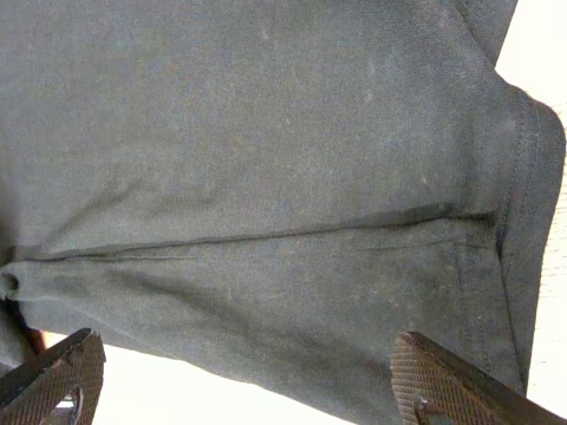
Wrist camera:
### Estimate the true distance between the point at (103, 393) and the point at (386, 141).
About 32cm, straight-line.

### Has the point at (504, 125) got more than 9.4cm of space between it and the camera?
Yep

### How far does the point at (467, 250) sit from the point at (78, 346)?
They're about 18cm apart.

